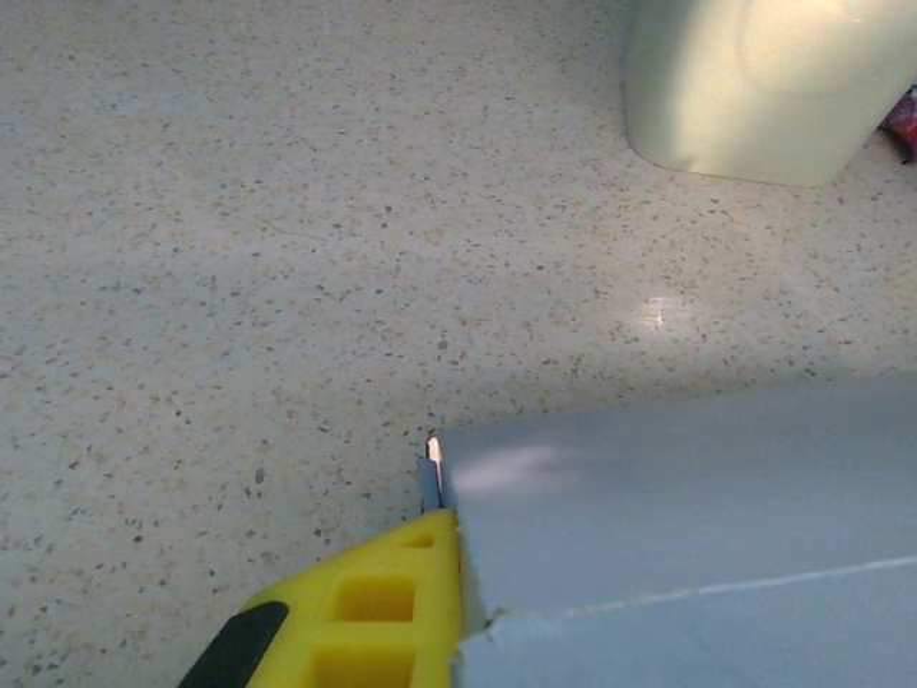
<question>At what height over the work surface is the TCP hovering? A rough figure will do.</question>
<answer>About 93 mm</answer>
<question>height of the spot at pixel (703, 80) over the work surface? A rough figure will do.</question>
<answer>About 52 mm</answer>
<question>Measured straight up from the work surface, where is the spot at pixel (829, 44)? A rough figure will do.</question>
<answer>About 76 mm</answer>
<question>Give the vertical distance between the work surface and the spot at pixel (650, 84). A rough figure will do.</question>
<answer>About 36 mm</answer>
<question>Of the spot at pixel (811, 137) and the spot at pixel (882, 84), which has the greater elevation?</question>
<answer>The spot at pixel (882, 84)</answer>
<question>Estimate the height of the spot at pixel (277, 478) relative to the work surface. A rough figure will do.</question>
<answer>About 0 mm</answer>
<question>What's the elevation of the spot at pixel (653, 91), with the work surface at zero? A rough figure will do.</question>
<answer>About 35 mm</answer>
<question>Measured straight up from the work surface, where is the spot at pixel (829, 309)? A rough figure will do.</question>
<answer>About 0 mm</answer>
